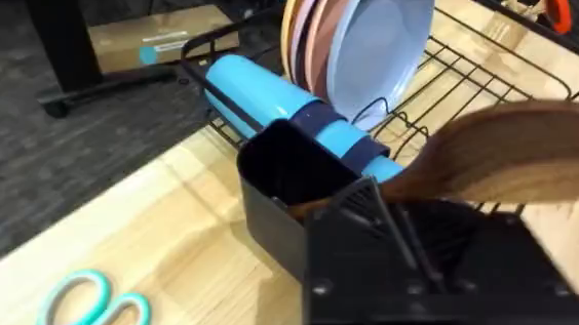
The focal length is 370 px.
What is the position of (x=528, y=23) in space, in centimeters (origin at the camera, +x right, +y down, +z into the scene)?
(30.7, -17.9, 47.0)

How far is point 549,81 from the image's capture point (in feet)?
1.83

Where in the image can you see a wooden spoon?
[518,163]

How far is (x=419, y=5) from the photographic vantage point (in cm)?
39.2

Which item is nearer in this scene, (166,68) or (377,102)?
(377,102)

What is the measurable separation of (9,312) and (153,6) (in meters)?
1.99

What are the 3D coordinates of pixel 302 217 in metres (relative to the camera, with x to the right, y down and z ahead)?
(0.007, 0.031, 0.209)

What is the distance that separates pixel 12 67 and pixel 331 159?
1.85 metres

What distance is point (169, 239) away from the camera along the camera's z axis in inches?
12.76

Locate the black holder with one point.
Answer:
(282,195)

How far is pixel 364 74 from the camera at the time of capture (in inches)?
15.28

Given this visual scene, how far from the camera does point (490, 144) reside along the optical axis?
0.471 feet

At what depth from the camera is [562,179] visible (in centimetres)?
15.0

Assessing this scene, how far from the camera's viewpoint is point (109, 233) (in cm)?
32.0

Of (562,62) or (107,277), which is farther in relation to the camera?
(562,62)

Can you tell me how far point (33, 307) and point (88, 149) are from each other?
1266 millimetres

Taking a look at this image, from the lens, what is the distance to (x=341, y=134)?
0.30 m

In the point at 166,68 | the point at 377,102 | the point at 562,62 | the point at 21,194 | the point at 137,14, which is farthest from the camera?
the point at 137,14

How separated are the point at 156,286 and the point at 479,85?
0.48 meters
